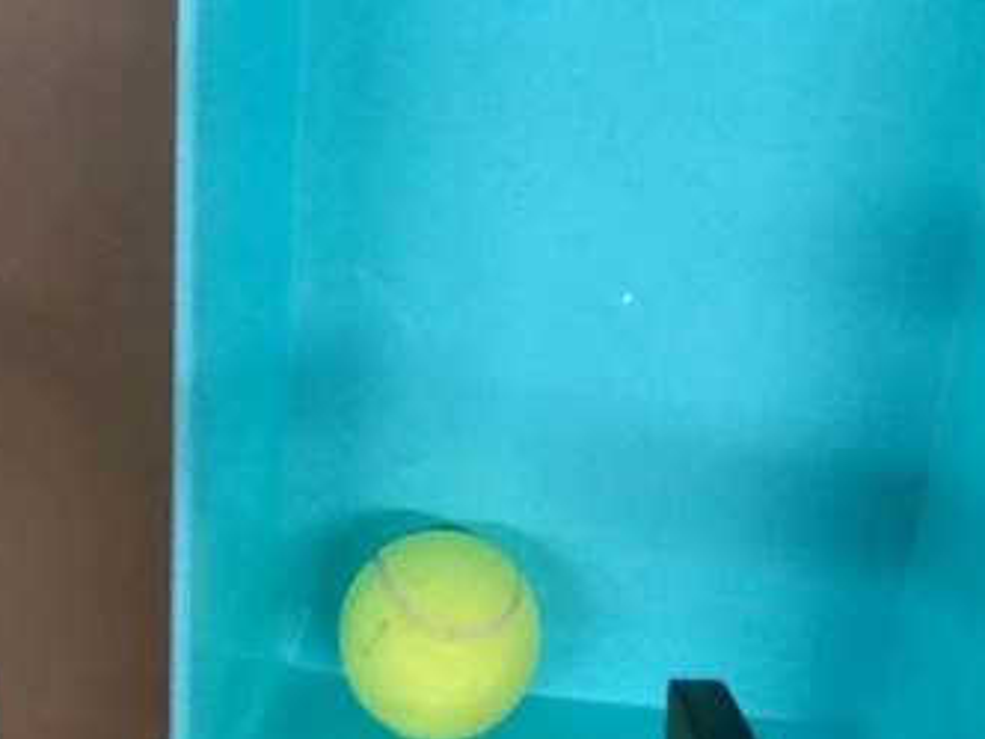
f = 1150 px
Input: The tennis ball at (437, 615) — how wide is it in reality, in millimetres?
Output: Close to 63 mm.
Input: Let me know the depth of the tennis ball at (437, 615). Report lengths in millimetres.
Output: The camera is 353 mm from the tennis ball at (437, 615).
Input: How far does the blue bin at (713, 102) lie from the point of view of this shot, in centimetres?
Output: Depth: 36 cm.
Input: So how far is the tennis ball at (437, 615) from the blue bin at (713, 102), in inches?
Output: They're about 7 in apart.
